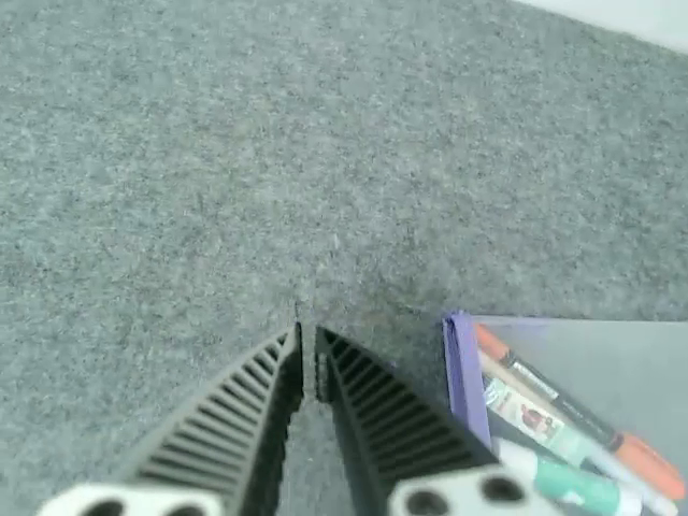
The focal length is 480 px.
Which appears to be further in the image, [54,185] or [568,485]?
[54,185]

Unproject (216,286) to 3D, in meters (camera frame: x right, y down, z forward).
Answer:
(-0.070, 0.016, 0.272)

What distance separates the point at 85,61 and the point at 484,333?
30.2cm

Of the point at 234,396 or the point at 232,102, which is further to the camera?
the point at 232,102

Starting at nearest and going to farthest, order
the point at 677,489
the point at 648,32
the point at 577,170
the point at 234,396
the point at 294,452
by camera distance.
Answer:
the point at 234,396, the point at 294,452, the point at 677,489, the point at 577,170, the point at 648,32

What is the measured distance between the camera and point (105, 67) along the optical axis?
0.317 meters

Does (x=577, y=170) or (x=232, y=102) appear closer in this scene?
(x=232, y=102)

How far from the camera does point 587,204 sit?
346mm

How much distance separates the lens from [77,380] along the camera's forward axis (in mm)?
240

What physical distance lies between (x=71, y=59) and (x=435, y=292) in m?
0.277

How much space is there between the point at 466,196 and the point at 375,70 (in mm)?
118

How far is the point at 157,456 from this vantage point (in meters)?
0.083

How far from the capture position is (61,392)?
0.236 meters

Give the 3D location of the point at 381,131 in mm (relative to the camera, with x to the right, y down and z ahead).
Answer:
(27, -88, 338)

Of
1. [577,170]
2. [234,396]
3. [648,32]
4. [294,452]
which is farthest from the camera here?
[648,32]

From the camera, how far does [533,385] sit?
27.5 centimetres

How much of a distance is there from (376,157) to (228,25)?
0.147 meters

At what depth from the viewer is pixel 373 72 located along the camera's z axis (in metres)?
0.360

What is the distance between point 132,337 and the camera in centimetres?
25.3

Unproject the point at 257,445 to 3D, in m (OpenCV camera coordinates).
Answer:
(-0.015, 0.033, 0.087)

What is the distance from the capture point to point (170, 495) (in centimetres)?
7.3

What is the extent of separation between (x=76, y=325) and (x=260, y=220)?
0.112 metres

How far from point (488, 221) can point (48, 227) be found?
0.868ft
